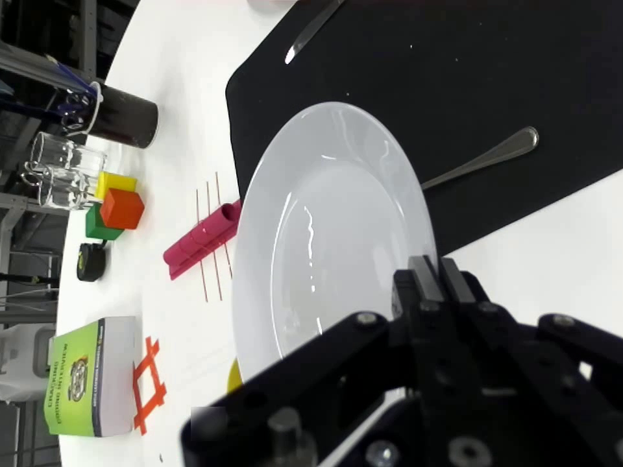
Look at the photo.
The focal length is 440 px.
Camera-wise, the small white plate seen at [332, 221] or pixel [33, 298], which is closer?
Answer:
small white plate seen at [332, 221]
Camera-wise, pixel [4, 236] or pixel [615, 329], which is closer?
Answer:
pixel [615, 329]
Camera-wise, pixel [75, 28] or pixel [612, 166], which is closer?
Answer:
pixel [612, 166]
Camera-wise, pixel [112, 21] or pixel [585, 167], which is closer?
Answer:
pixel [585, 167]
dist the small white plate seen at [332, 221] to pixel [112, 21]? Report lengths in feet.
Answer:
10.9
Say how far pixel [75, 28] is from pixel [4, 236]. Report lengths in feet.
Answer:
5.1
